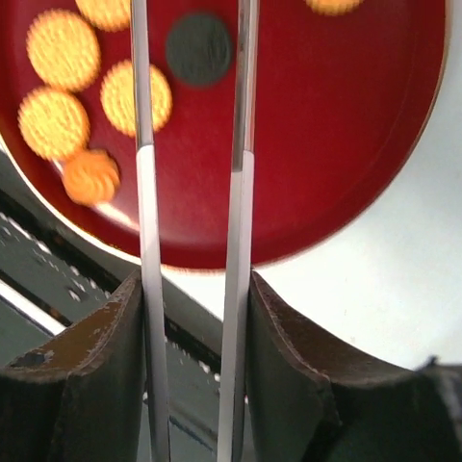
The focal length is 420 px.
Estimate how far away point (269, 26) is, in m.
0.276
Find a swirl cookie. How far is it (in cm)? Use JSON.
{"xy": [90, 178], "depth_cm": 29.6}
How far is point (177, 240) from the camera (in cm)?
31.7
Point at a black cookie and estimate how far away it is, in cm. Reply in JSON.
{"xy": [198, 40], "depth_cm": 27.2}
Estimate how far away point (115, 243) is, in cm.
30.2
